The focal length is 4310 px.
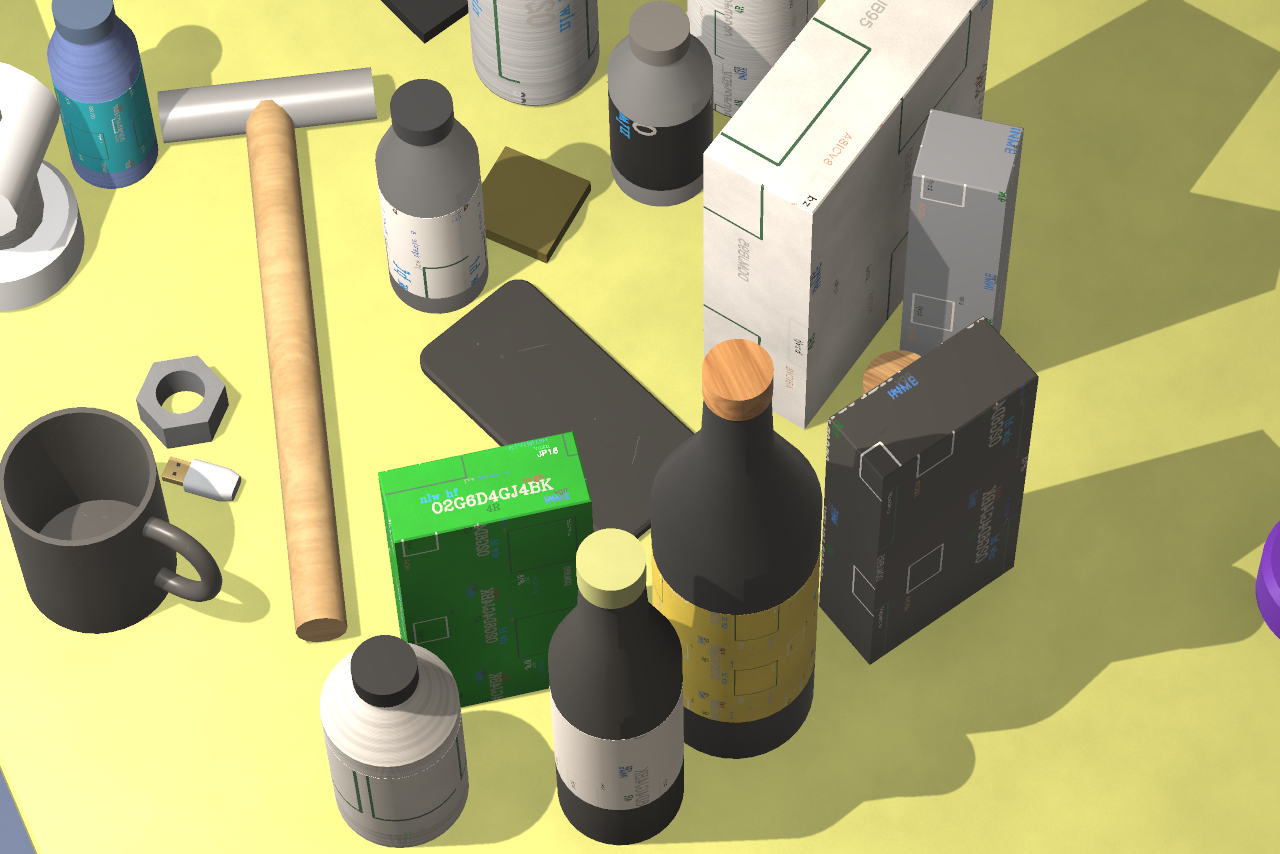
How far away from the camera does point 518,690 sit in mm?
2056

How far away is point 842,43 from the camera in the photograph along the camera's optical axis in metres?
2.00

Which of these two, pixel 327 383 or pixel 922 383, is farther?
pixel 327 383

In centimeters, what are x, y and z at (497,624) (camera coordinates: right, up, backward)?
(-6.6, -9.1, -199.2)

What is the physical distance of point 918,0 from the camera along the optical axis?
201.4cm

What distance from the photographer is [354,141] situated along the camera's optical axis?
221.9cm

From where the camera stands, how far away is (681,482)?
1871 millimetres

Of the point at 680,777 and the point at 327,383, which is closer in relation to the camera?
the point at 680,777

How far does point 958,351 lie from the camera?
1937mm

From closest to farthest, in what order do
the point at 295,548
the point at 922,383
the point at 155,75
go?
the point at 922,383
the point at 295,548
the point at 155,75

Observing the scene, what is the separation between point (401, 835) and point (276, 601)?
14.6cm

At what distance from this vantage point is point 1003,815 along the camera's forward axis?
2027 mm

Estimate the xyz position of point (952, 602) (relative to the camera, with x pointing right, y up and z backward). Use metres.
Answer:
(0.150, -0.084, -2.074)

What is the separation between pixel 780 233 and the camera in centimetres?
199.0

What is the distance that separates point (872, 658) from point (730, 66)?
32.2 centimetres

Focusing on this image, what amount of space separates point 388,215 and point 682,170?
0.16m

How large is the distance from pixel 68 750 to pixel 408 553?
0.784ft
